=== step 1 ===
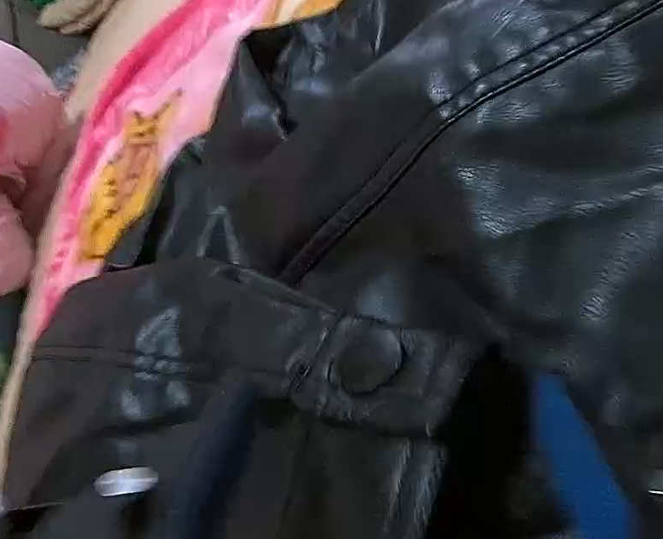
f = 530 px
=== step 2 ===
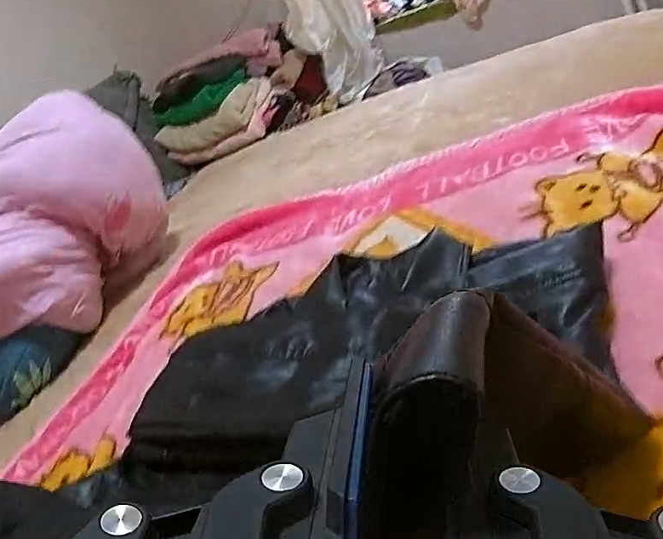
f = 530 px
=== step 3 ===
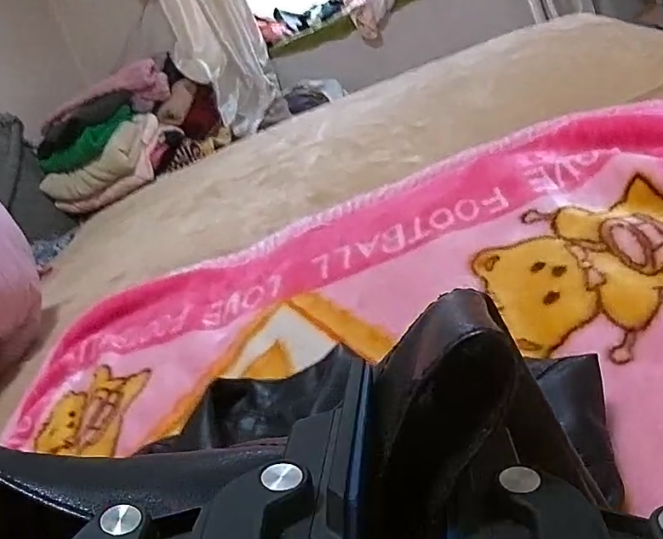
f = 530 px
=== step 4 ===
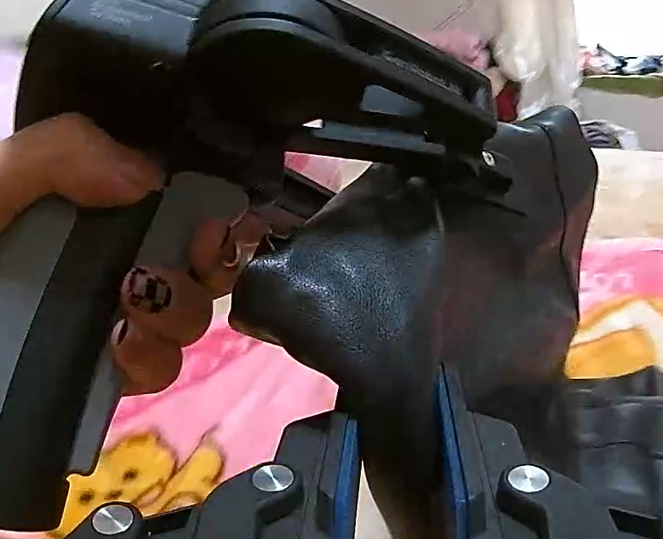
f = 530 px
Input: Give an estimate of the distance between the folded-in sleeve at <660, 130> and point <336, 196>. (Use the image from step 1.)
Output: About 0.106 meters.
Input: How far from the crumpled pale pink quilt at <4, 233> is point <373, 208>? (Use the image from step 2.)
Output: The distance is about 0.691 meters.
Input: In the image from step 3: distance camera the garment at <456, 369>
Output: It's 0.082 meters away.
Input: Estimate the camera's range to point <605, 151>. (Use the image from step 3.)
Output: Around 0.481 meters.
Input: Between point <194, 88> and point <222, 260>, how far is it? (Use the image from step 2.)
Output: Approximately 1.581 meters.
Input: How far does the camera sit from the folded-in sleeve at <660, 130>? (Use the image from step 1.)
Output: Depth: 0.110 meters.
